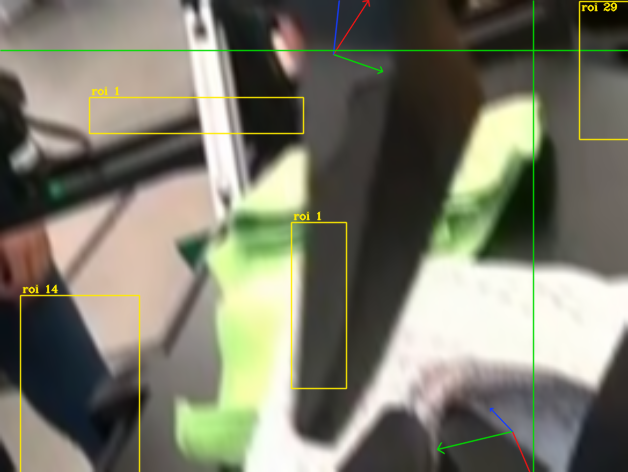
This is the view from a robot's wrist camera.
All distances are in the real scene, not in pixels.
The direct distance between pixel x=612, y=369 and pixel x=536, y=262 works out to 27.3 centimeters.
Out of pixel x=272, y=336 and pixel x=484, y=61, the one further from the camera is pixel x=484, y=61.
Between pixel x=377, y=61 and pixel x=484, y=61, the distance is 47.5 centimeters.
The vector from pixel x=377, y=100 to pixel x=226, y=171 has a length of 44.6 centimeters.
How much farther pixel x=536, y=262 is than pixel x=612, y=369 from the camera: 26.7 centimeters.
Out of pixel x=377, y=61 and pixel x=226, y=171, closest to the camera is pixel x=377, y=61.
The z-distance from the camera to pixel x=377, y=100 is 13.2 centimeters.
